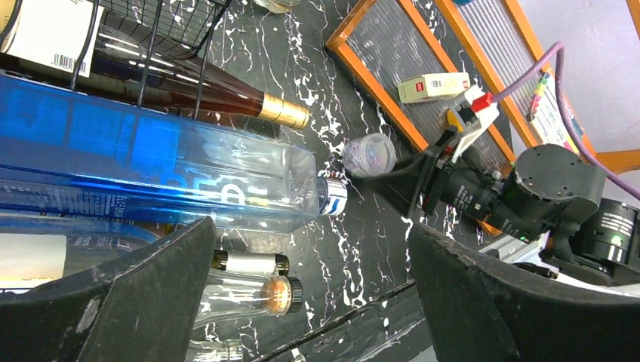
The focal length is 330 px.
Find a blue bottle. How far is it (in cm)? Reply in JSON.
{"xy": [107, 158], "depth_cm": 18.3}
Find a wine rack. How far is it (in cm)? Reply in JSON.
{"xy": [180, 20], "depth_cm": 37.0}
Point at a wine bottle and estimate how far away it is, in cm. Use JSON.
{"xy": [112, 82], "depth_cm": 28.1}
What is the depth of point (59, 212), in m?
0.20
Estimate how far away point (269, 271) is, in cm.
34.1
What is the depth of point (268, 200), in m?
0.23
